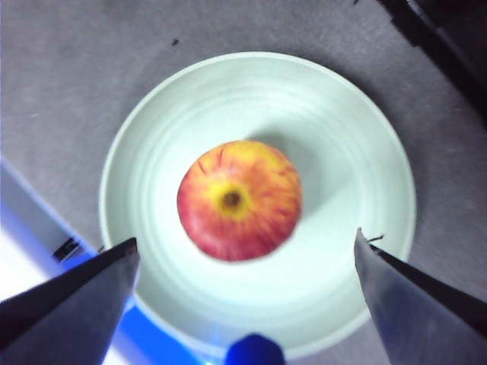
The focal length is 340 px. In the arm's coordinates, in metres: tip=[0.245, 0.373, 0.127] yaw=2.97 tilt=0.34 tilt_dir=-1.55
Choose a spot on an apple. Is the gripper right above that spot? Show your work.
Apple: at (240, 199)
Going straight down, the gripper lands at: (254, 228)
Gap right in the image ~ -0.008 m
Gap up in the image ~ 0.015 m
Image right, in the arm's axes = (cos(yaw), sin(yaw)) = (cos(2.97), sin(2.97)) = (-0.985, 0.171)
Image up, in the arm's axes = (-sin(yaw), cos(yaw)) = (-0.171, -0.985)
Move = gap right * image right + gap up * image up = -0.008 * (-0.985, 0.171) + 0.015 * (-0.171, -0.985) = (0.005, -0.016) m
New position = tip + move = (0.245, 0.373) + (0.005, -0.016) = (0.250, 0.357) m
Distance to move = sqrt(0.005**2 + (-0.016)**2) = 0.017 m
Lined up (within 0.02 m)? 0.017 < 0.02, so yes
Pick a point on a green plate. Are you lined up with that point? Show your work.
Green plate: at (152, 175)
Going straight down, the gripper lands at: (254, 228)
Gap right in the image ~ -0.074 m
Gap up in the image ~ 0.025 m
Image right, in the arm's axes = (cos(yaw), sin(yaw)) = (cos(2.97), sin(2.97)) = (-0.985, 0.171)
Image up, in the arm's axes = (-sin(yaw), cos(yaw)) = (-0.171, -0.985)
Move = gap right * image right + gap up * image up = -0.074 * (-0.985, 0.171) + 0.025 * (-0.171, -0.985) = (0.069, -0.037) m
New position = tip + move = (0.245, 0.373) + (0.069, -0.037) = (0.314, 0.336) m
Distance to move = sqrt(0.069**2 + (-0.037)**2) = 0.078 m
Lined up (within 0.02 m)? 0.078 >= 0.02, so no
